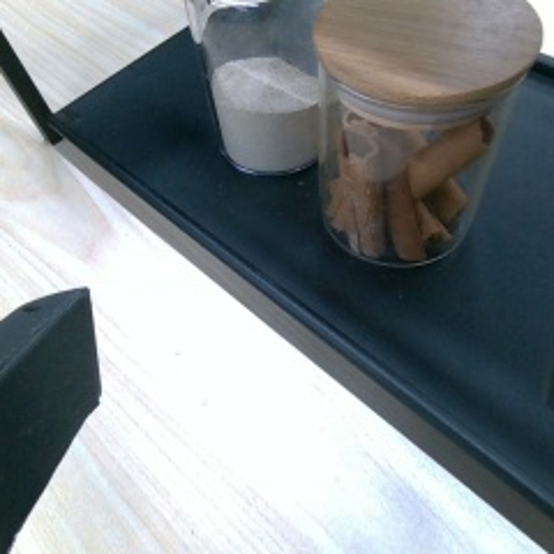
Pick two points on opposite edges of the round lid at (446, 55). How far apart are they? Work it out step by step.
Physical size ≈ 6.0 cm
Opposite edges: (319, 55), (534, 55)
Size in the image = 534 - 319 = 215 px
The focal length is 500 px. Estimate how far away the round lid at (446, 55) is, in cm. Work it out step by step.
Distance from the camera = focal length × physical size / size in the image = 500 × 6.0 / 215 = 14.0 cm
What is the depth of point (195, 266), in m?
0.229
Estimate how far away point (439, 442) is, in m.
0.177
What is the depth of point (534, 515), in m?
0.161
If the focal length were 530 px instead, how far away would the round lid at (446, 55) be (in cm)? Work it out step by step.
Distance from the camera = focal length × physical size / size in the image = 530 × 6.0 / 215 = 14.8 cm
